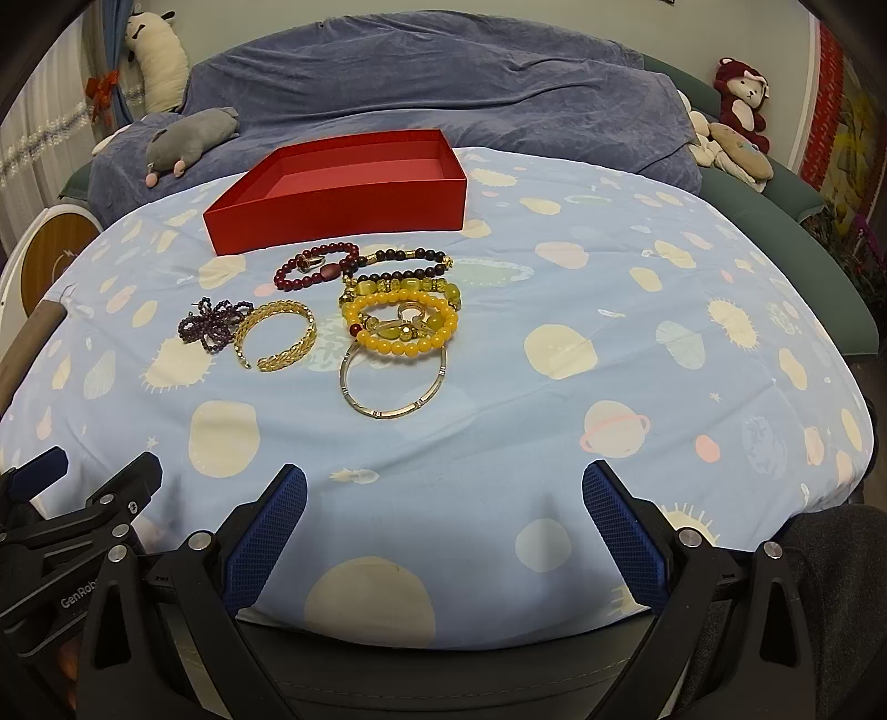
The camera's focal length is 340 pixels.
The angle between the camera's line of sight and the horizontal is 49 degrees.
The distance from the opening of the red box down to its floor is 4.6 cm.
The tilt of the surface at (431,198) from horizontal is 90 degrees.
